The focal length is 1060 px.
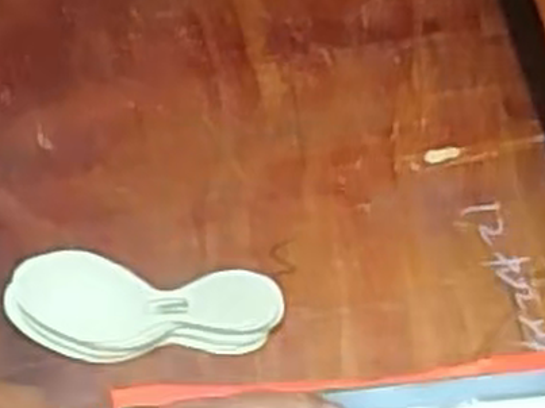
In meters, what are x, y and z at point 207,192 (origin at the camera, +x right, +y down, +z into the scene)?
(-0.037, -0.006, 0.616)

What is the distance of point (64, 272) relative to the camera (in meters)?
0.568

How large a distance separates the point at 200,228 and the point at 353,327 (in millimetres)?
104

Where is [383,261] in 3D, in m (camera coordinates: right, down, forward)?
(0.063, 0.033, 0.602)

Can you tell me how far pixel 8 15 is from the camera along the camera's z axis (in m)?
0.660

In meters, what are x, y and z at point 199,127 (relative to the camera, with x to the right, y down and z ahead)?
(-0.043, -0.045, 0.639)

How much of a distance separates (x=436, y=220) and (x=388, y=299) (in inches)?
2.24

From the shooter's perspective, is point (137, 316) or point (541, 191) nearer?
point (137, 316)

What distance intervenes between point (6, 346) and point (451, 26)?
33.2 centimetres

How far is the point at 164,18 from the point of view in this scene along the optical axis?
0.671 metres

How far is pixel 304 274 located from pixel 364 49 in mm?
156

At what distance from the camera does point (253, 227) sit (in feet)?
1.992

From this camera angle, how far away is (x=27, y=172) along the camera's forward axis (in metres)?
0.616

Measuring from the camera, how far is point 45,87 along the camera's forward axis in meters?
0.643

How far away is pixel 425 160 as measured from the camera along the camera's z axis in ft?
2.064

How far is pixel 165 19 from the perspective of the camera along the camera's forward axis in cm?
67.1

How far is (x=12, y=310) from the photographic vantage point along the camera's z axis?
56.3cm

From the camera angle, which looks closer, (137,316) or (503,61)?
(137,316)

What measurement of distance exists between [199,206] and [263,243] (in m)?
0.043

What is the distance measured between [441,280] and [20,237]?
23.8cm
